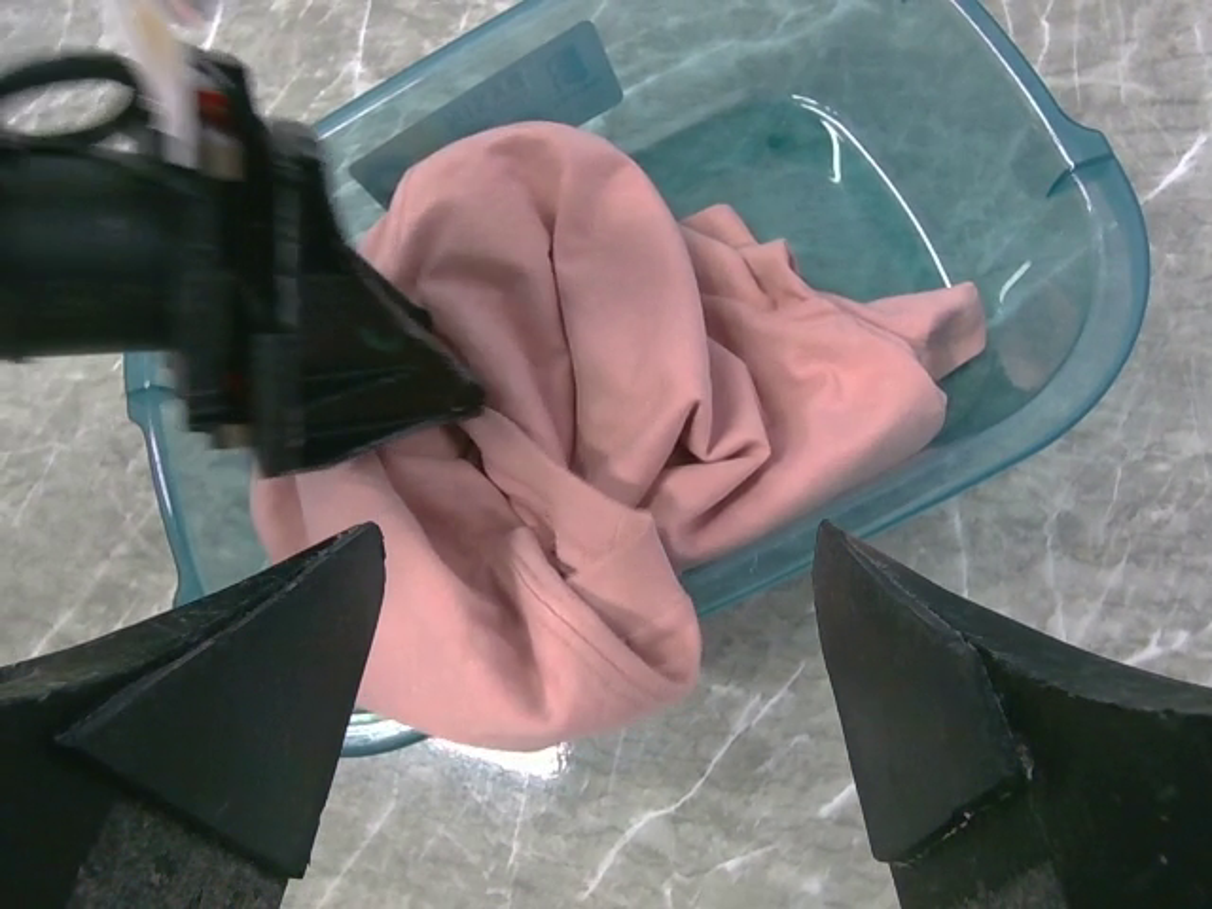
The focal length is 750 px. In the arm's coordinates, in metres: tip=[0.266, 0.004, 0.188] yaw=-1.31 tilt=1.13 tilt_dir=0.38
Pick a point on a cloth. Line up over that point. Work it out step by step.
Cloth: at (688, 398)
Spot straight below the gripper: (663, 571)
Gap right in the image ≈ 0.005 m
Gap up in the image ≈ 0.059 m
Image right, in the arm's axes = (cos(yaw), sin(yaw)) = (cos(-1.31), sin(-1.31)) = (0.258, -0.966)
Image up, in the arm's axes = (-sin(yaw), cos(yaw)) = (0.966, 0.258)
Move = gap right × image right + gap up × image up = 0.005 × (0.258, -0.966) + 0.059 × (0.966, 0.258) = (0.058, 0.010) m
Target = tip + move = (0.266, 0.004) + (0.058, 0.010) = (0.324, 0.014) m
Distance to move = √(0.058² + 0.010²) = 0.059 m
Lined up before moving (within 0.02 m)? 0.059 ≥ 0.02, so no
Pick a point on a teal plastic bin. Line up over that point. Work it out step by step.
Teal plastic bin: at (881, 133)
Spot straight below the gripper: (663, 571)
Gap right in the image ≈ 0.086 m
Gap up in the image ≈ 0.209 m
Image right, in the arm's axes = (cos(yaw), sin(yaw)) = (cos(-1.31), sin(-1.31)) = (0.258, -0.966)
Image up, in the arm's axes = (-sin(yaw), cos(yaw)) = (0.966, 0.258)
Move = gap right × image right + gap up × image up = 0.086 × (0.258, -0.966) + 0.209 × (0.966, 0.258) = (0.224, -0.029) m
Target = tip + move = (0.266, 0.004) + (0.224, -0.029) = (0.490, -0.025) m
Distance to move = √(0.224² + (-0.029)²) = 0.226 m
Lined up before moving (within 0.02 m)? 0.226 ≥ 0.02, so no
